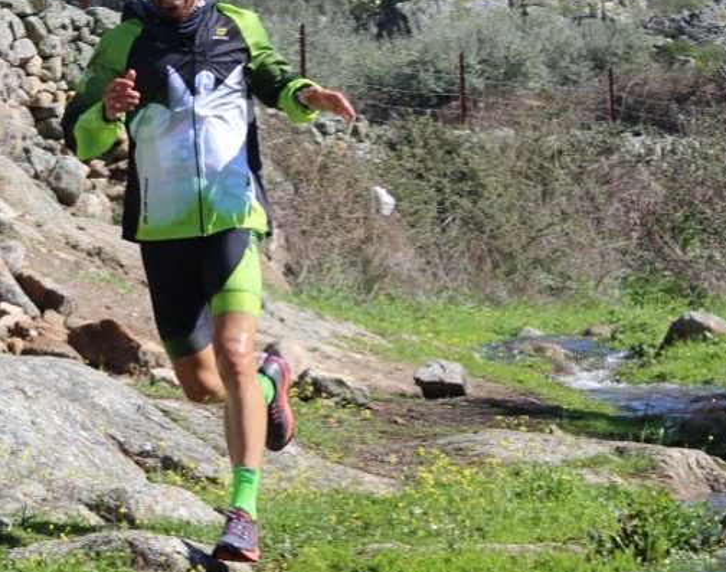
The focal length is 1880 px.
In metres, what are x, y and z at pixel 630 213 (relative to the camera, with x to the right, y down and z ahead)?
(3.68, -0.99, 26.13)

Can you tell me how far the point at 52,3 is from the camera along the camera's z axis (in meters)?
21.8

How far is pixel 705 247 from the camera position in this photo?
983 inches

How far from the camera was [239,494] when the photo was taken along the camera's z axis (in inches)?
259

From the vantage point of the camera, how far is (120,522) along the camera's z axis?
749 cm

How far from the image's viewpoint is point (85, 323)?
1332cm

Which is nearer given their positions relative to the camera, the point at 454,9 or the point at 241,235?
the point at 241,235

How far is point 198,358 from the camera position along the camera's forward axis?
6973 millimetres

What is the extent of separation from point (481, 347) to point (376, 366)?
3906 millimetres

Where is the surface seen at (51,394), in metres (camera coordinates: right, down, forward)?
(-1.54, 0.53, 9.22)

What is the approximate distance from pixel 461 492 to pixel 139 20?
2.92m

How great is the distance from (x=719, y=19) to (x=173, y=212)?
31.5 metres

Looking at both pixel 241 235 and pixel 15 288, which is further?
pixel 15 288

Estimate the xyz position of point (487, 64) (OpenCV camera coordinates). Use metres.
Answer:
(2.10, -3.75, 31.98)

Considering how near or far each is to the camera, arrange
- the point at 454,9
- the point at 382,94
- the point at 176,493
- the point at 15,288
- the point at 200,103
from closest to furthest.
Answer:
the point at 200,103, the point at 176,493, the point at 15,288, the point at 382,94, the point at 454,9

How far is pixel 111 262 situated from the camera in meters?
16.6

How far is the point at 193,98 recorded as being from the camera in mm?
6618

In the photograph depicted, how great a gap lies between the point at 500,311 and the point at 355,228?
78.8 inches

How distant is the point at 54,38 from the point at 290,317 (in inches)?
230

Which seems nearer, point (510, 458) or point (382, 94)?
point (510, 458)

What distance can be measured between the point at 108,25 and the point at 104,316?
325 inches

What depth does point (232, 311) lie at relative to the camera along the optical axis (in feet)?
21.7

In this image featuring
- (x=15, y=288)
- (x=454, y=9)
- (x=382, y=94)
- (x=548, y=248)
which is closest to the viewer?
(x=15, y=288)
